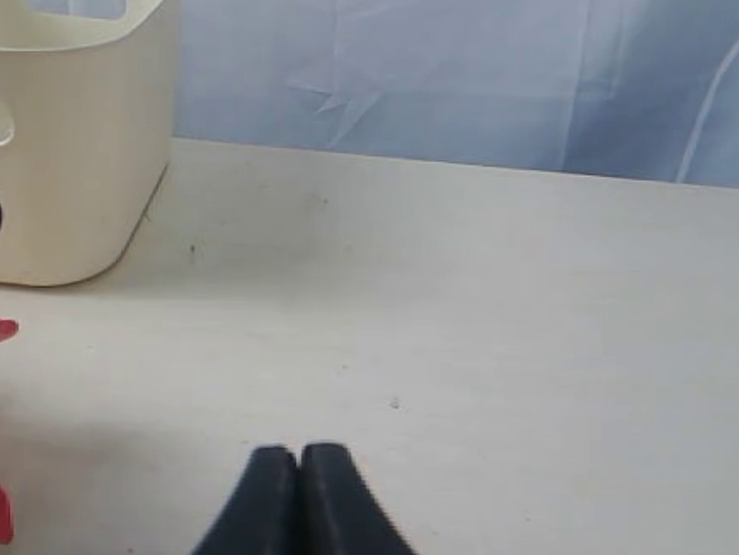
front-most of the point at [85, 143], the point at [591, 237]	point at [85, 143]
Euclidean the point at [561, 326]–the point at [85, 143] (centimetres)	29.0
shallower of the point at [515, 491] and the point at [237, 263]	point at [515, 491]
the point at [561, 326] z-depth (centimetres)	50.9
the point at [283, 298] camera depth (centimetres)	49.8
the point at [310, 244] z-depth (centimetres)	55.9
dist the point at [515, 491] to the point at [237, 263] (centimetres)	23.0
